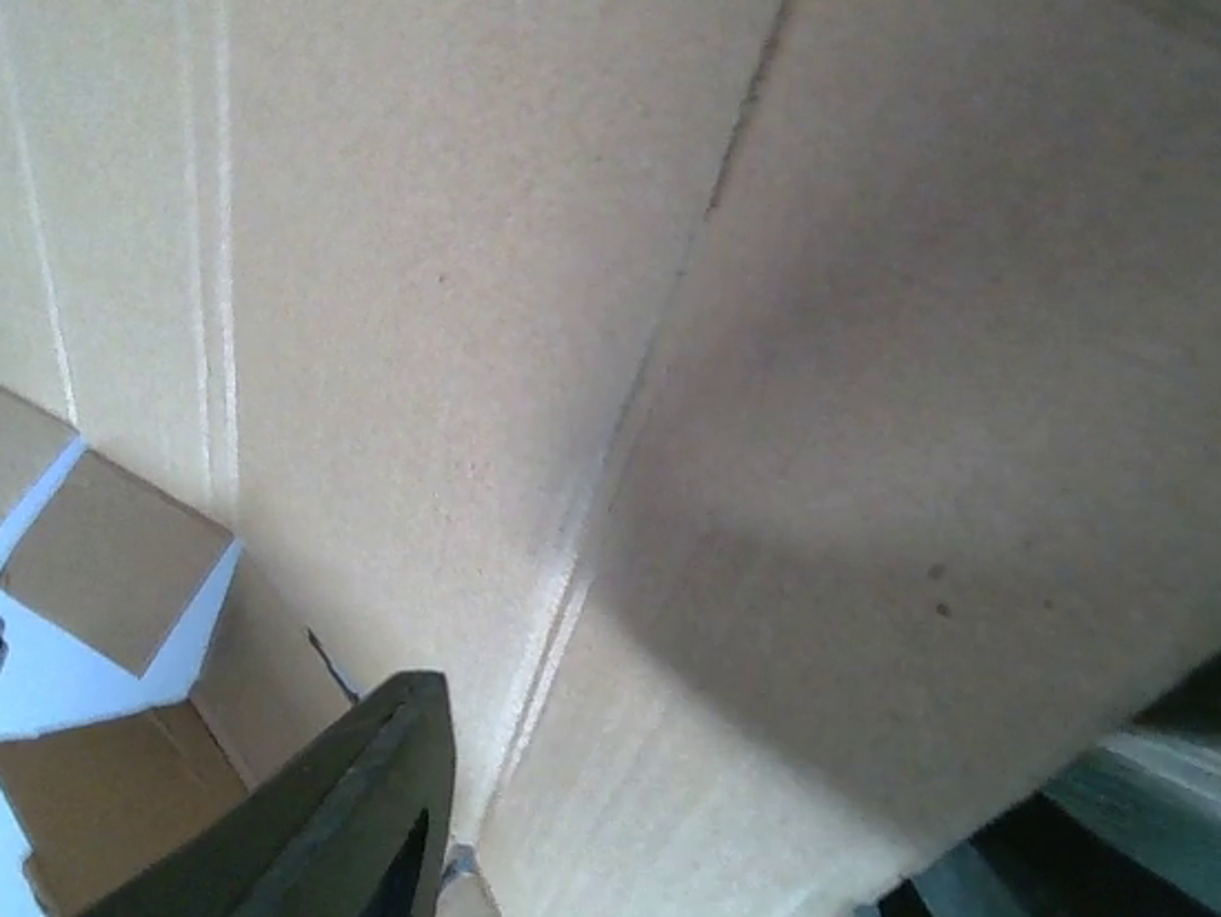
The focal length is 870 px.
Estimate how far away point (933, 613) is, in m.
0.06
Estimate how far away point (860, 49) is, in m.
0.06
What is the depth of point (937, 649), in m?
0.06
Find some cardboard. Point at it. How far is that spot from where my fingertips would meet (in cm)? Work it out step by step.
Where the fingertips would meet: pixel (645, 721), depth ~ 9.5 cm
Cardboard: pixel (114, 558), depth ~ 20.0 cm
Forward = object depth - fingertip depth = 20.0 - 9.5 = 10.5 cm
Right of the fingertips ~ -12.2 cm
Down from the fingertips ~ 0.0 cm
Straight-line distance = sqrt(forward**2 + right**2 + down**2) = sqrt(10.5**2 + (-12.2)**2 + 0.0**2) = 16.1 cm
